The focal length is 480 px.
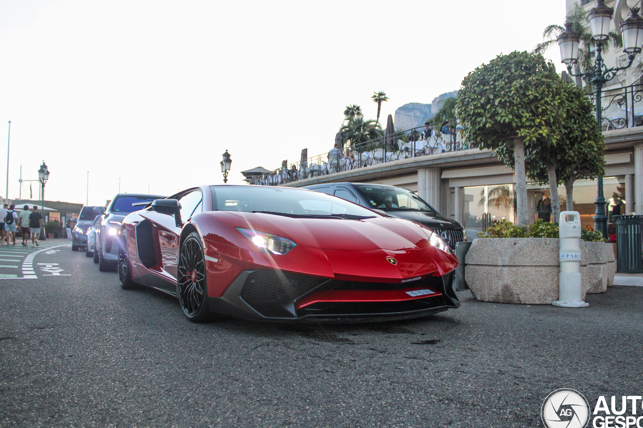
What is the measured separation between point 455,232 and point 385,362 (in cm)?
529

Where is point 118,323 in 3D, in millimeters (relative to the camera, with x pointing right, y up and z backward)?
(-1531, -826, -3620)

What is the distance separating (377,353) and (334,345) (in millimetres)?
304

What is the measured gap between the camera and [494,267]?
508cm

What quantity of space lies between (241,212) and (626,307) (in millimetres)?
3949

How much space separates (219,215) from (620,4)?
3187 centimetres

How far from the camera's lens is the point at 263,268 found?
10.1 ft

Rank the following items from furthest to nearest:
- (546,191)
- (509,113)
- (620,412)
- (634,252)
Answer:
(546,191) > (634,252) > (509,113) > (620,412)

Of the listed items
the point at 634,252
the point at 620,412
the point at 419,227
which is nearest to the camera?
the point at 620,412

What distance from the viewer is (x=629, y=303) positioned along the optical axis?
5118 millimetres

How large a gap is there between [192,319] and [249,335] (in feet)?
2.11

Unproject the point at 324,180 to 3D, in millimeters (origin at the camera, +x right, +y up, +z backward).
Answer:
(153, 1621, -22902)

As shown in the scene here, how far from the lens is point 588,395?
6.76 feet

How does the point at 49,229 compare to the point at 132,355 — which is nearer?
the point at 132,355

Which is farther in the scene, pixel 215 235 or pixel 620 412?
pixel 215 235

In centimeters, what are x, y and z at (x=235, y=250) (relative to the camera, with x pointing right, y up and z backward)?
(-58, -25, -322)

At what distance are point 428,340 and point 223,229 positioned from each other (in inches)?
62.9

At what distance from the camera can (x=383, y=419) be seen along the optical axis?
1799 millimetres

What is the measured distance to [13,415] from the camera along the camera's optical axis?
1828 mm

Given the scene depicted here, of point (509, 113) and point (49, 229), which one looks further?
point (49, 229)

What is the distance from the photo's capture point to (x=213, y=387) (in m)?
2.15

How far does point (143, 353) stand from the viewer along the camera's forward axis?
8.95ft

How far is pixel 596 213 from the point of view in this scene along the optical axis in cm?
976
